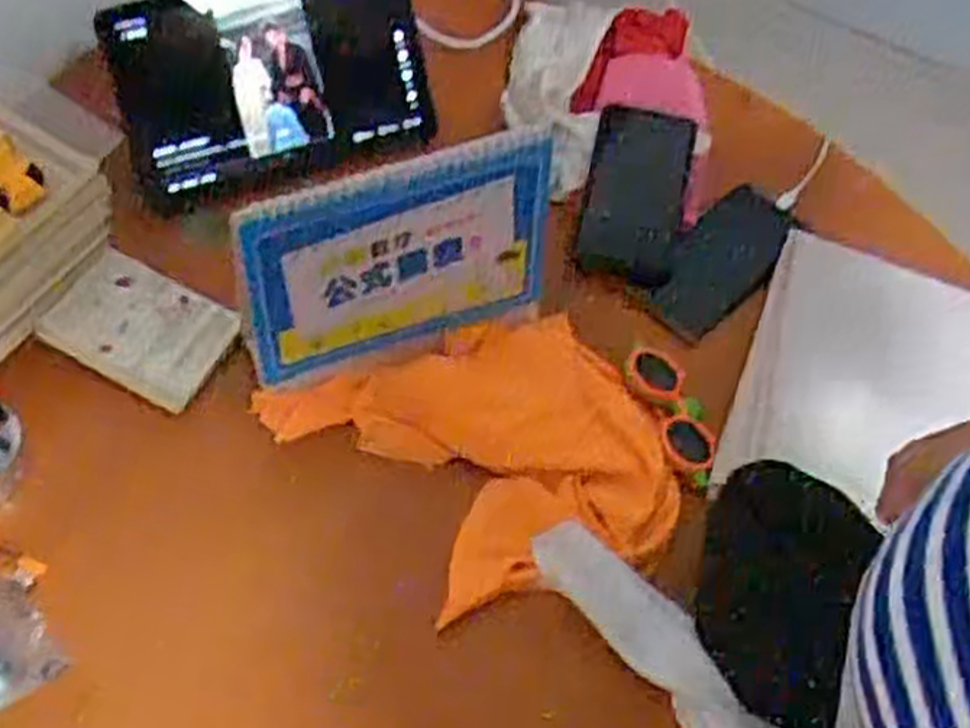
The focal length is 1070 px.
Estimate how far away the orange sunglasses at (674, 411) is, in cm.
75.9
